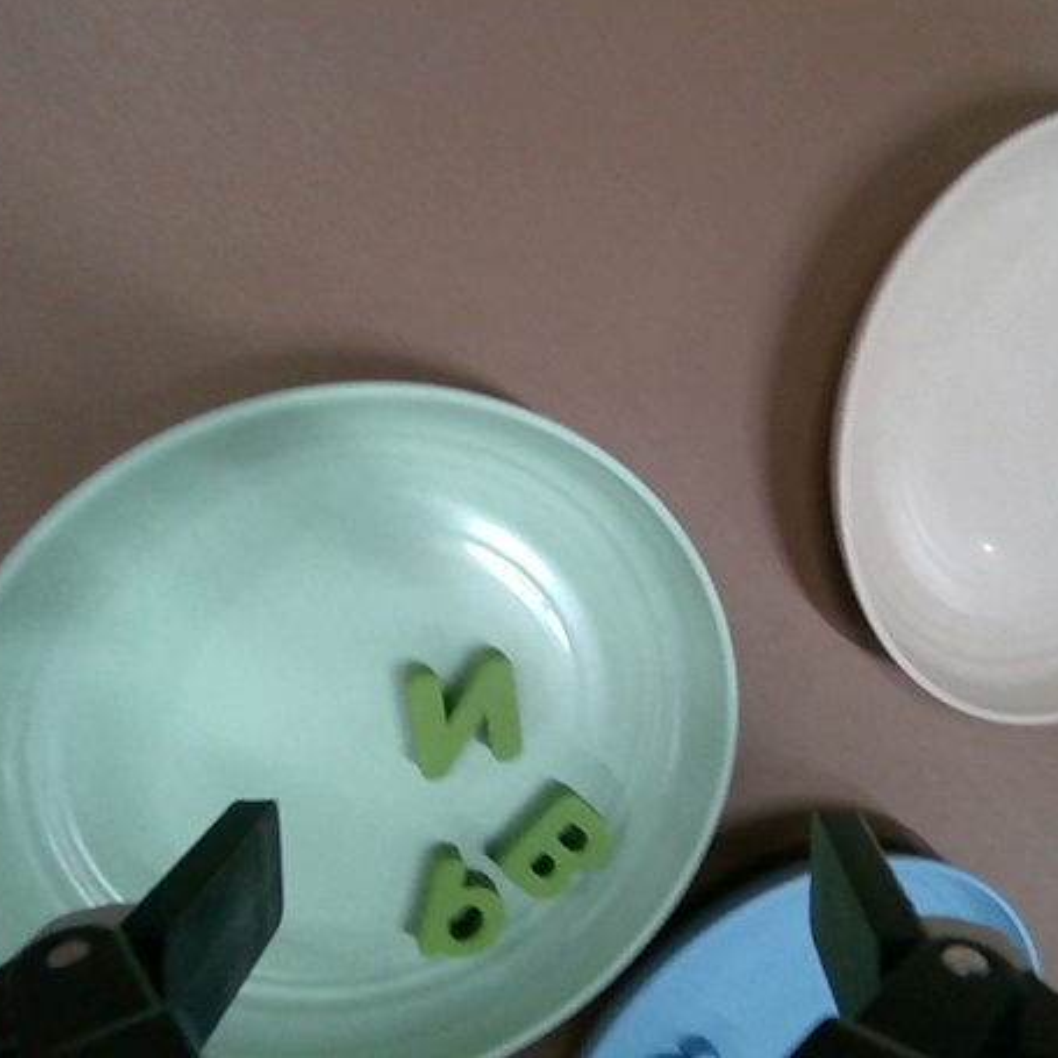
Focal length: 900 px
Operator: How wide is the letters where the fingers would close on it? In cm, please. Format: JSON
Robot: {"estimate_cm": 3.0}
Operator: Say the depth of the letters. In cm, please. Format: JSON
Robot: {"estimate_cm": 26.7}
